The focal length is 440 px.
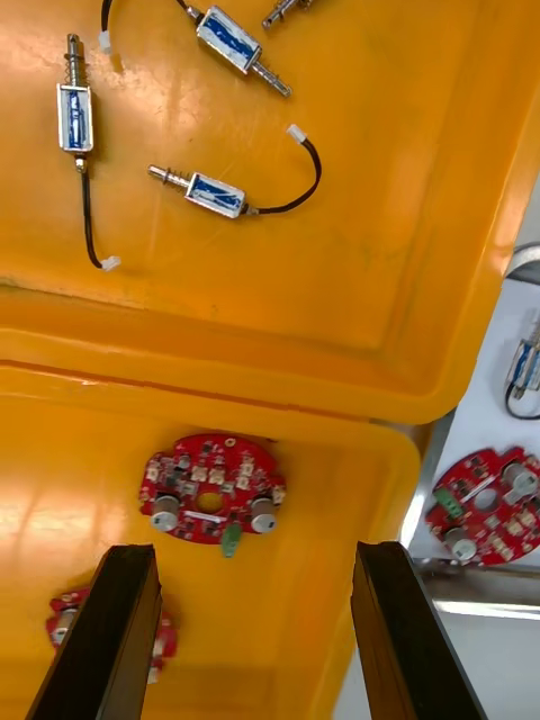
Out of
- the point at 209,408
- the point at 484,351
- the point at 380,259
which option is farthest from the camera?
the point at 484,351

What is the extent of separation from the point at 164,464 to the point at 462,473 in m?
0.21

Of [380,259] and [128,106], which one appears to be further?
[380,259]

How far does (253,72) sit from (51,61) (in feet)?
0.34

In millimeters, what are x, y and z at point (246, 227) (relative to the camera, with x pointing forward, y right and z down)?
(254, -7, -70)

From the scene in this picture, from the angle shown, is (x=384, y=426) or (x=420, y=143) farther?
(x=420, y=143)

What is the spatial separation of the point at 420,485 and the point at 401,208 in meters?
0.18

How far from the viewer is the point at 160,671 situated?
0.33 m

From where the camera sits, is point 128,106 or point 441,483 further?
point 441,483

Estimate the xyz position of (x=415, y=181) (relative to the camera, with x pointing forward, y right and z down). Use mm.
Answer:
(257, 91, -98)

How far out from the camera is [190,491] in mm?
285

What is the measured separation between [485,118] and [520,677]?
45.7 cm

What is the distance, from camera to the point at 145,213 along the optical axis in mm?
245

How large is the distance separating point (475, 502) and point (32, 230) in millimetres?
343

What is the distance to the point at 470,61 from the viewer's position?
0.781 ft

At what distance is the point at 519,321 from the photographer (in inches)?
11.36

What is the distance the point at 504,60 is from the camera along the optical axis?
0.21 metres

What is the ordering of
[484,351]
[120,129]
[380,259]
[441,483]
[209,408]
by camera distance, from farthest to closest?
[441,483] > [484,351] > [380,259] > [120,129] > [209,408]

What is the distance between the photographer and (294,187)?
0.25m

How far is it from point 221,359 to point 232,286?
0.07m

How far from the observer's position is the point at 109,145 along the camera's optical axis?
0.23m

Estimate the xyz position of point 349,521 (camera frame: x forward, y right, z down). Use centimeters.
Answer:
(26.9, 5.5, 10.5)

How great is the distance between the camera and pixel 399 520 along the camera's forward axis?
24.1 centimetres
